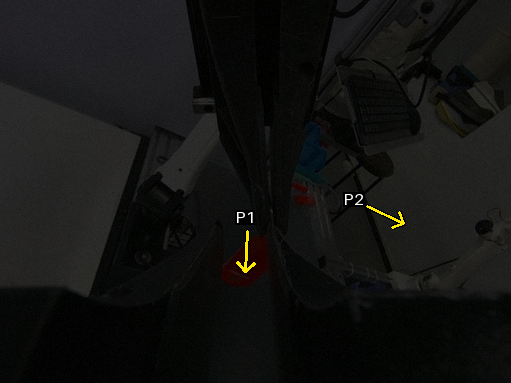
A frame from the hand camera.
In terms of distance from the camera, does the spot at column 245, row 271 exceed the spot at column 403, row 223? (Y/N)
N

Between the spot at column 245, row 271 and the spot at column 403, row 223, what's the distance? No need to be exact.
approximately 2.55 metres

